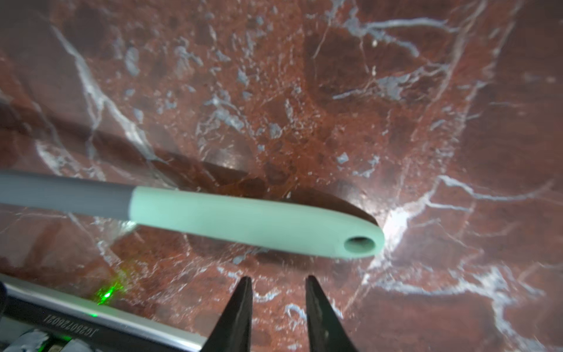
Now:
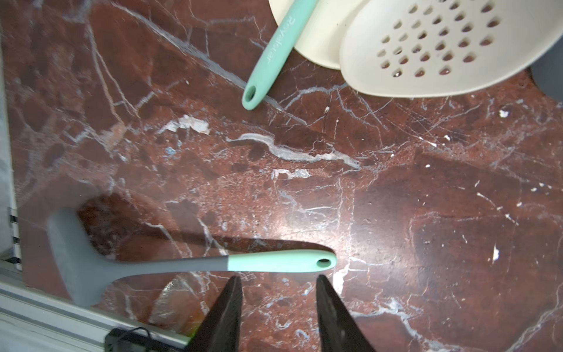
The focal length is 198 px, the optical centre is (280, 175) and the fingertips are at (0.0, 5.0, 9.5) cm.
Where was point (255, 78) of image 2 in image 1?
out of view
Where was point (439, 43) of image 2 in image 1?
out of view
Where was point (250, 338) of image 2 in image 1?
[199, 310]
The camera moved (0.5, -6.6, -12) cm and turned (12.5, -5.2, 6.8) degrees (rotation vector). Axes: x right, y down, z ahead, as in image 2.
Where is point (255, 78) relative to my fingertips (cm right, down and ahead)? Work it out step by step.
Match in image 1: out of view, so can't triangulate
Estimated depth ≈ 16.3 cm
Right of the camera ≈ -2.0 cm
Down from the camera ≈ -7.5 cm
From the fingertips = (right, down, depth) - fingertips = (-2.0, -7.5, 16.3) - (0.0, 5.0, 9.5) = (-2.0, -12.5, 6.8) cm
Is that point where the fingertips would close? no
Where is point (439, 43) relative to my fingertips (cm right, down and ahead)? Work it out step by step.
Match in image 1: out of view, so can't triangulate
Estimated depth ≈ 12.6 cm
Right of the camera ≈ 10.2 cm
Down from the camera ≈ -7.9 cm
From the fingertips = (right, down, depth) - fingertips = (10.2, -7.9, 12.6) - (0.0, 5.0, 9.5) = (10.2, -12.9, 3.1) cm
Is that point where the fingertips would close? no
